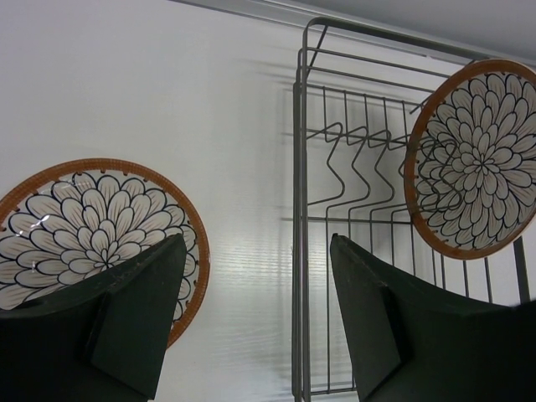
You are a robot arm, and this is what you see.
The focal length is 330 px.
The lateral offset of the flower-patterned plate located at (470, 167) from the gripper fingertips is 9.1 in to the right.
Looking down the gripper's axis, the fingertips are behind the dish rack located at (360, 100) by 12.6 in.
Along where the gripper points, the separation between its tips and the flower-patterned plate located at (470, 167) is 7.0 in.
